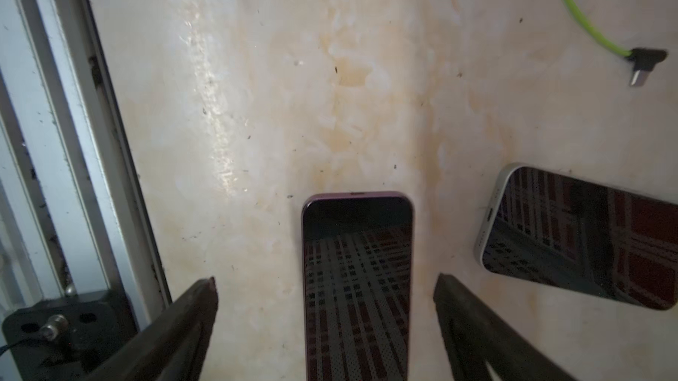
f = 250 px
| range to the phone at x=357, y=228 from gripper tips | 0.076 meters |
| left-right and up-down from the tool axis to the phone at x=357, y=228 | 0.023 meters right, then 0.026 meters down |
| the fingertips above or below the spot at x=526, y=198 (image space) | below |
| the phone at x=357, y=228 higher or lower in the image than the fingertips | higher |
